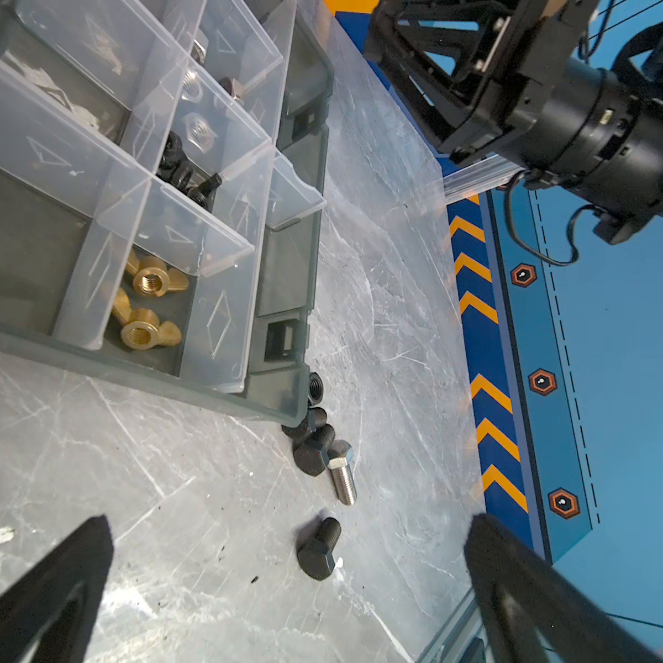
[INFO] measured fingertip distance to the silver screw at (343, 452): 22 centimetres.
[INFO] lateral gap from the fingertips to the black bolt at (317, 551): Right by 2 centimetres.
[INFO] vertical gripper jog to the black bolt at (317, 551) in wrist frame: Down by 17 centimetres.
[INFO] fingertips to the black bolt at (317, 551) along approach axis: 11 centimetres.
